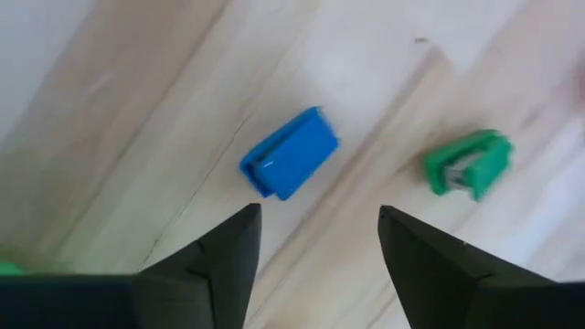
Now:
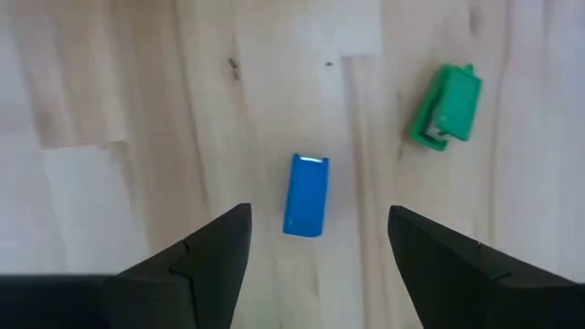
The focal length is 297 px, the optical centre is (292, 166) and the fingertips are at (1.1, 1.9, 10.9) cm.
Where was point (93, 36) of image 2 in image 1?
out of view
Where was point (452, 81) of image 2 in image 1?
[495, 146]
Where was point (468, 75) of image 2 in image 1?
[504, 151]
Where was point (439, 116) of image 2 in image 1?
[471, 163]
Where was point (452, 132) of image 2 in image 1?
[475, 187]
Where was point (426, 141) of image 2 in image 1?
[435, 176]
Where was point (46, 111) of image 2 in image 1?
out of view
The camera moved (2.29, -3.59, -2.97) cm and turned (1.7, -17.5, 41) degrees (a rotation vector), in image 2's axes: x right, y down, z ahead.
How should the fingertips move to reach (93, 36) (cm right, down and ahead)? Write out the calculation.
Match in image 1: out of view, so can't triangulate
Depth ≈ 13.9 cm
Right of the camera = (x - centre x) * depth / focal length = (93 - 292) * 13.9 / 297 = -9.3 cm
Down from the camera = (y - centre y) * depth / focal length = (36 - 166) * 13.9 / 297 = -6.1 cm
From the fingertips = (right, down, depth) - fingertips = (-9.3, -6.1, 13.9) - (1.1, 1.9, 10.9) = (-10.4, -8.0, 3.0) cm
Between the fingers? no
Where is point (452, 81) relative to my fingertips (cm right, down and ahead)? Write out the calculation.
Match in image 1: (495, 146)
Lens distortion: small
Without the rotation = (495, 146) rotated by (-1.7, 17.5, -41) degrees = (569, -51)
Shift in y = -51 - 81 = -132 px
Pixels from centre = -51 - 166 = -217 px
Depth = (focal length * move down - pixels from centre * move ahead) / shift = (297 * (-3.59) - (-217) * (-2.97)) / (-132) = (-1066.23 - 644.49) / (-132) = -1710.72 / (-132) = 13.0 cm
Right of the camera = (x - centre x) * depth / focal length = (452 - 292) * 13.0 / 297 = 7.0 cm
Down from the camera = (y - centre y) * depth / focal length = (81 - 166) * 13.0 / 297 = -3.7 cm
From the fingertips = (right, down, depth) - fingertips = (7.0, -3.7, 13.0) - (1.1, 1.9, 10.9) = (5.9, -5.6, 2.1) cm
Between the fingers? no
